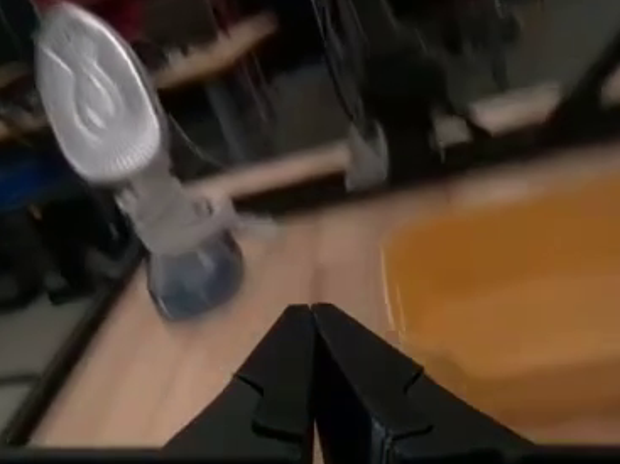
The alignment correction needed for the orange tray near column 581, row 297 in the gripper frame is 224 millimetres to the right and 119 millimetres down.
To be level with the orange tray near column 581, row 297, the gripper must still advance 254 millimetres.
